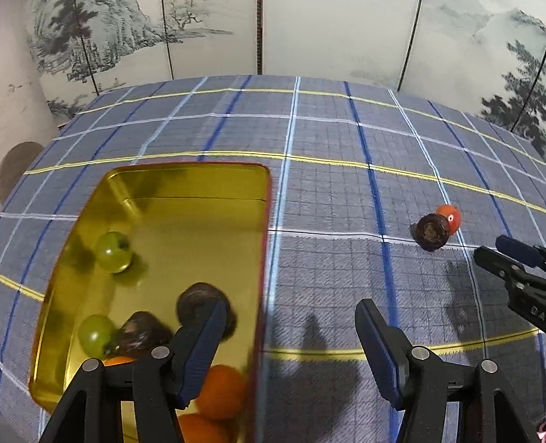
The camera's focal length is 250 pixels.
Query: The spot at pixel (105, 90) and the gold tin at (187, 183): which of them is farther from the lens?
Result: spot at pixel (105, 90)
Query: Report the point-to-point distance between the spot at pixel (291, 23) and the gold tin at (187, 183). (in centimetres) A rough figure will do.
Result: 72
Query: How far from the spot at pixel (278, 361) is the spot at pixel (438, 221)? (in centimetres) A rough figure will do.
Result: 19
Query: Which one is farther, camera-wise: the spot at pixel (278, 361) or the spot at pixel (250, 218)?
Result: spot at pixel (250, 218)
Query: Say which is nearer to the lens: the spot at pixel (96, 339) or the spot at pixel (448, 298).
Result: spot at pixel (96, 339)
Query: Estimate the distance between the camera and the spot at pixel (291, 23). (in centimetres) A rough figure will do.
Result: 62
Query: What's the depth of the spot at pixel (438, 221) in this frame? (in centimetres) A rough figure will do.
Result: 20
